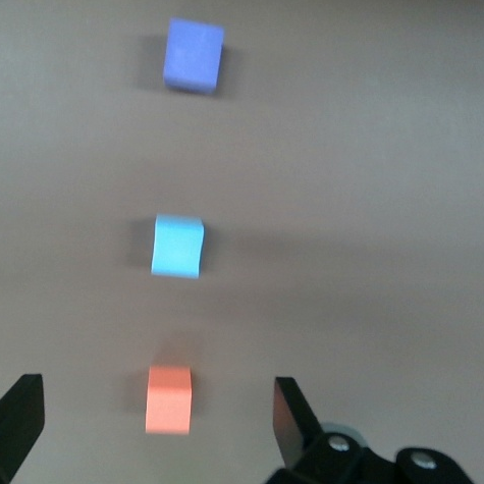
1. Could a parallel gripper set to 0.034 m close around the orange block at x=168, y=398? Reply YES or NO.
NO.
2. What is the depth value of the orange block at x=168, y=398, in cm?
53 cm.
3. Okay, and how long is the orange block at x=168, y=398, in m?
0.09 m.
